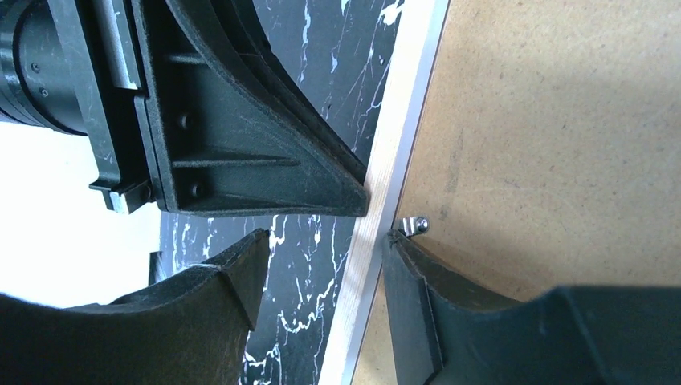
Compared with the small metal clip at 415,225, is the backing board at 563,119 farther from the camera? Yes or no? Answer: No
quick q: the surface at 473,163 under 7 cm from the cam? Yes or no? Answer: No
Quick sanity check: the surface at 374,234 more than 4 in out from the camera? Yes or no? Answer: Yes
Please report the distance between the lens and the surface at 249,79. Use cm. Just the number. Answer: 12.7
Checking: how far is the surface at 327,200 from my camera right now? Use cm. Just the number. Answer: 14.7
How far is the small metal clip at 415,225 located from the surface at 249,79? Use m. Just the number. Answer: 0.086
